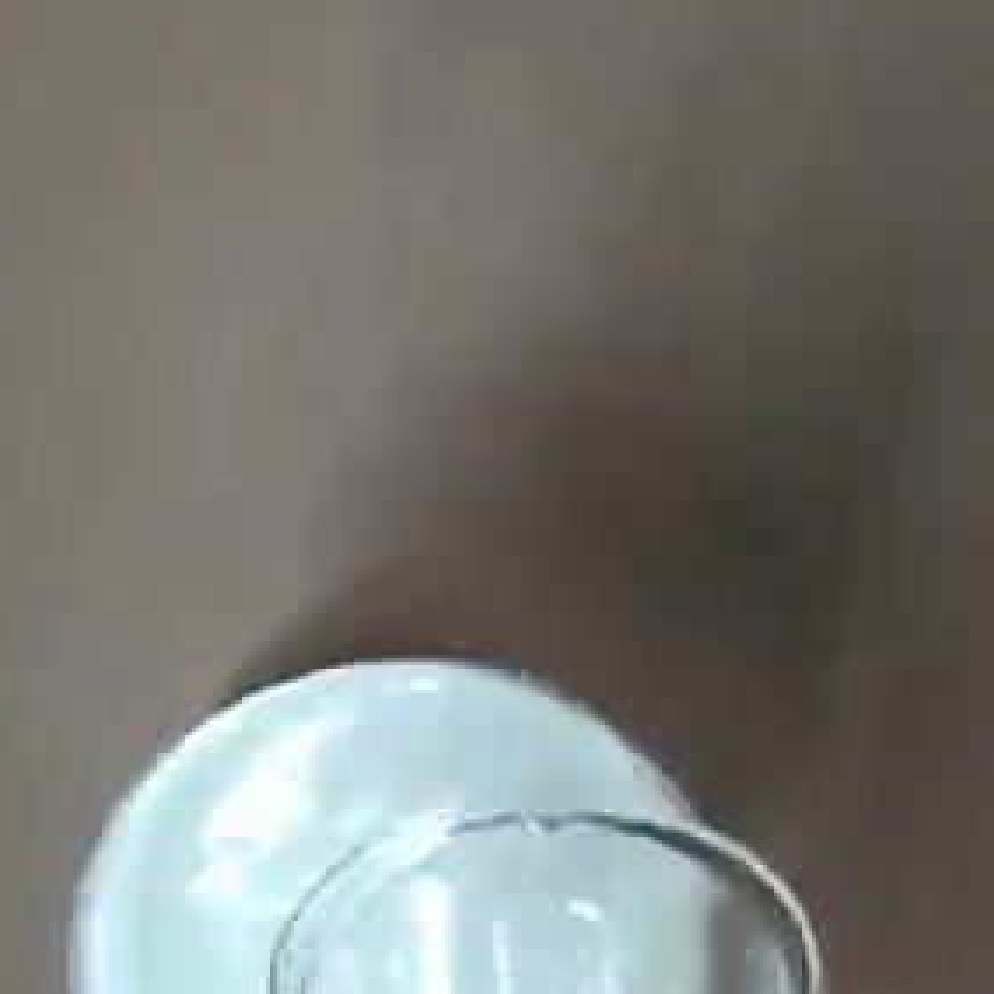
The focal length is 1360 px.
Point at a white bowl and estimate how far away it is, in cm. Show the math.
Position in the image: (232, 855)
Edge pixels: (71, 961), (572, 703)
Apparent size = sqrt((572 - 71)**2 + (961 - 703)**2) = 564 px
Actual size ~ 10.4 cm
Distance = focal length * actual size / apparent size = 1360 * 10.4 / 564 = 25.1 cm
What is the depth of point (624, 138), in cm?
26.8
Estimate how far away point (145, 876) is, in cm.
24.9
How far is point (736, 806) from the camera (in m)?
0.299
